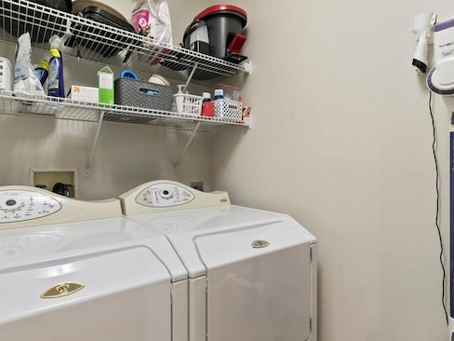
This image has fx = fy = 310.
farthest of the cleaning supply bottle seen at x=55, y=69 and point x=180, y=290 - the cleaning supply bottle seen at x=55, y=69
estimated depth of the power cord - 106.3 centimeters
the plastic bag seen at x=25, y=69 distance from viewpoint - 113.2 centimeters
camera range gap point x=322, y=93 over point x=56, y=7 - 20.2 centimeters
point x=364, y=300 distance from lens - 125.2 centimeters
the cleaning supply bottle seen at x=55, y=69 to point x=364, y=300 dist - 153.9 centimeters
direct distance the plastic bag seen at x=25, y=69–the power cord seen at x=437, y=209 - 152.0 centimeters
